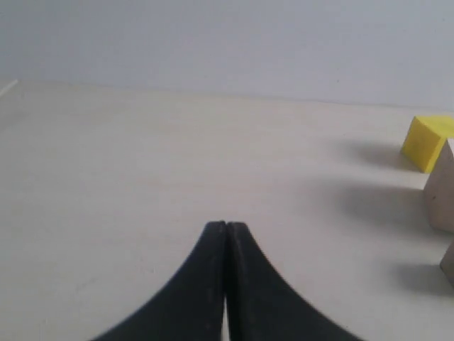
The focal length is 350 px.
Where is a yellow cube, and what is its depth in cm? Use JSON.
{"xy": [429, 131], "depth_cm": 49.2}
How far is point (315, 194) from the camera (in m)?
0.44
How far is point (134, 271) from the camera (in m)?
0.33
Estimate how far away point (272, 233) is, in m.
0.38
